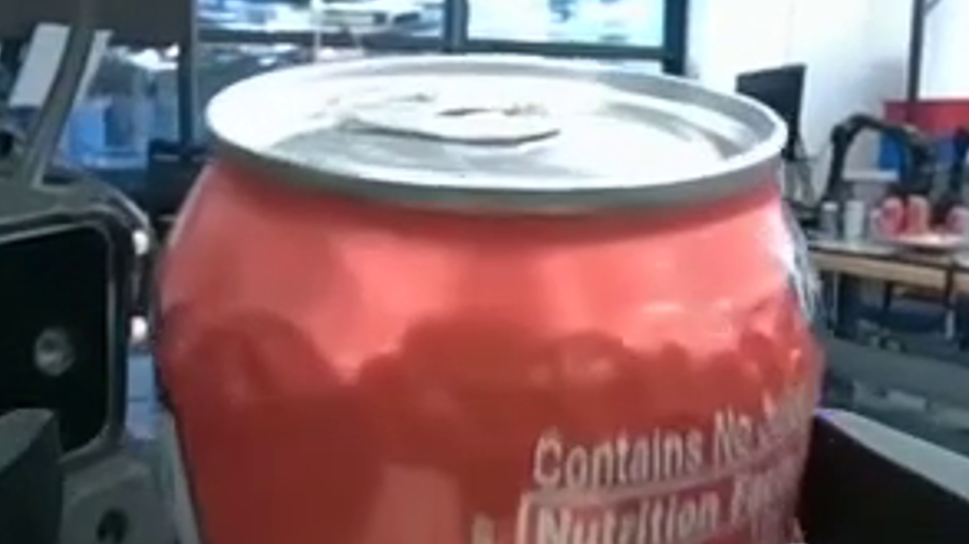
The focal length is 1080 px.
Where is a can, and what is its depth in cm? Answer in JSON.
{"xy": [479, 476], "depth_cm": 8.4}
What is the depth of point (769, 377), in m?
0.090
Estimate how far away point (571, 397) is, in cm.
8.3
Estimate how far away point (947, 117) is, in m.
4.056
